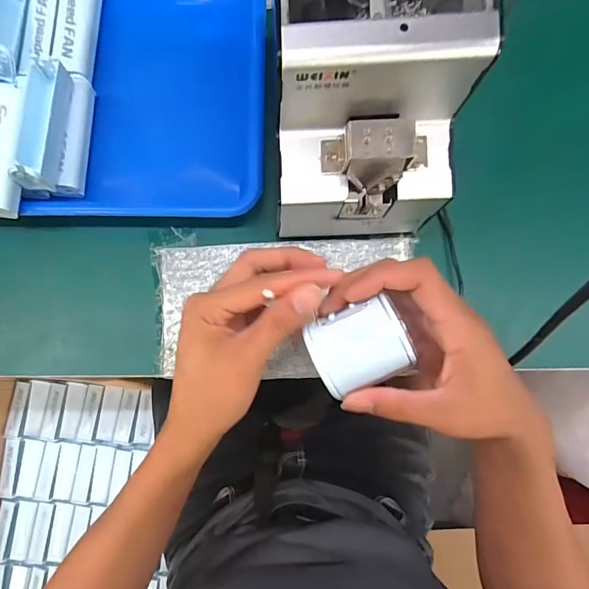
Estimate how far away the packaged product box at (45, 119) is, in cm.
34.6
